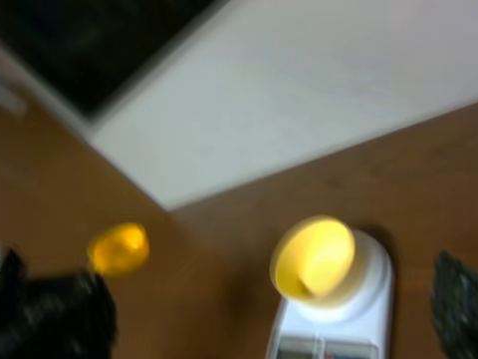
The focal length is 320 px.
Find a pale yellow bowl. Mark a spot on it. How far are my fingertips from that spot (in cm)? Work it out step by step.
Where the fingertips would meet: at (260, 296), depth: about 9.5 cm
Pale yellow bowl: at (314, 255), depth: about 46.1 cm
Forward = object depth - fingertip depth = 46.1 - 9.5 = 36.6 cm
Right of the fingertips: about 7.6 cm
Down from the fingertips: about 7.6 cm
Straight-line distance = sqrt(forward^2 + right^2 + down^2) = sqrt(36.6^2 + 7.6^2 + 7.6^2) = 38.1 cm
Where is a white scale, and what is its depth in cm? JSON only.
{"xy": [342, 332], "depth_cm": 38.3}
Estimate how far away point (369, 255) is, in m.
0.414
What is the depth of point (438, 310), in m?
0.083
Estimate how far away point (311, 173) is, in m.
0.716
